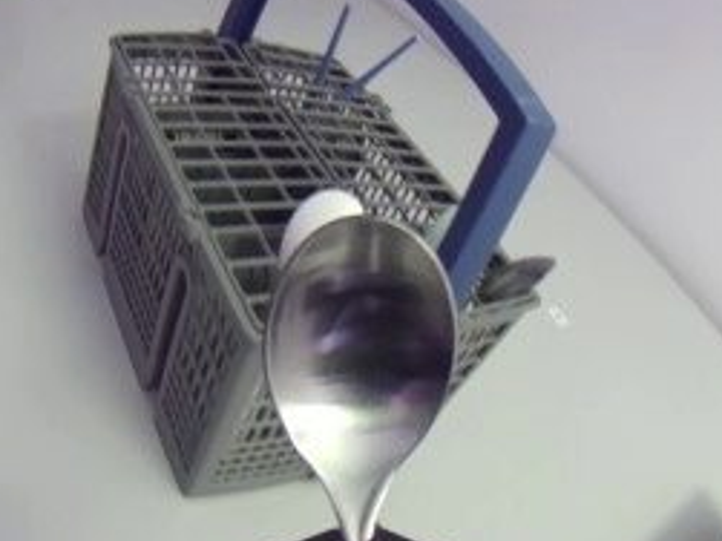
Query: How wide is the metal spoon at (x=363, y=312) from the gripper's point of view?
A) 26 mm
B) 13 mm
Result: A)
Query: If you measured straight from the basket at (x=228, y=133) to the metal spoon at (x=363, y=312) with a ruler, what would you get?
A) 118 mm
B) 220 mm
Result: B)
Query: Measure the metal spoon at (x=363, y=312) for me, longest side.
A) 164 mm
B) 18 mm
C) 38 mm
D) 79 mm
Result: C)
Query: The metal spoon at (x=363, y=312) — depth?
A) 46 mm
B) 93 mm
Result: B)
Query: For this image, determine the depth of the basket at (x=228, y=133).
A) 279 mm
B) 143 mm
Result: A)
